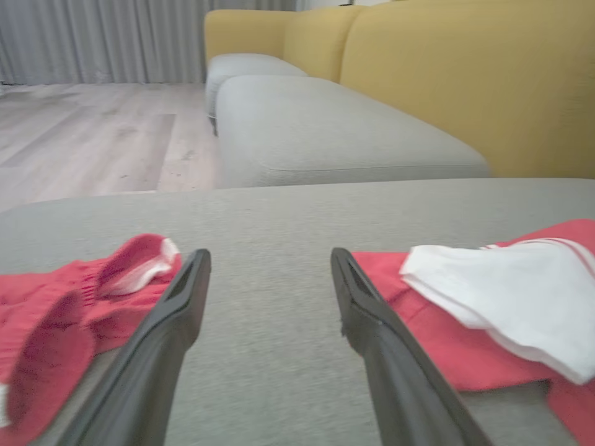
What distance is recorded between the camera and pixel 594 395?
0.543 ft

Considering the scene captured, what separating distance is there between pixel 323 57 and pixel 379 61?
0.587 m

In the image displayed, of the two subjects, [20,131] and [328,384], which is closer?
[328,384]

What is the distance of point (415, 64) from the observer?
1.008 meters

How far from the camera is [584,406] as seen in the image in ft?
0.545

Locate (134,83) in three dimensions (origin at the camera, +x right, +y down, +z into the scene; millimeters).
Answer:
(-1713, -1475, 3066)

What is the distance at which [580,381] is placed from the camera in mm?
153

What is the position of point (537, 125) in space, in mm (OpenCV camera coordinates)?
(495, -202, 661)

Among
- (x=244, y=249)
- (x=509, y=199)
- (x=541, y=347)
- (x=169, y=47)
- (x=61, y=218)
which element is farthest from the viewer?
(x=169, y=47)

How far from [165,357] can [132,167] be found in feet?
4.752

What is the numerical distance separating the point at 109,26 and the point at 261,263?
369.2cm

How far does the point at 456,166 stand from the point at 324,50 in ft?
4.347

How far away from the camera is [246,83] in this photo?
46.71 inches

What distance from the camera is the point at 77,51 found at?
2824 millimetres

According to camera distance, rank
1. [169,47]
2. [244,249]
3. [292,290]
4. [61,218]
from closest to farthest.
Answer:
[292,290] < [244,249] < [61,218] < [169,47]

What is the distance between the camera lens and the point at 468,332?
0.201 metres

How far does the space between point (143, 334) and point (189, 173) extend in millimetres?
1332

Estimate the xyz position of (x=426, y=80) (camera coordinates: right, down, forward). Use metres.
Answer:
(0.388, -0.429, 0.957)

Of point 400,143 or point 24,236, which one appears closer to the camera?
point 24,236

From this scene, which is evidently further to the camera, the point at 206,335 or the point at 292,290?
the point at 292,290

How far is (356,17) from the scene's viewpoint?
1.428 meters

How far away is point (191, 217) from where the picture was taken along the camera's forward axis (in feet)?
1.056

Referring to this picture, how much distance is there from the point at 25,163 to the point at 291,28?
196.9 cm
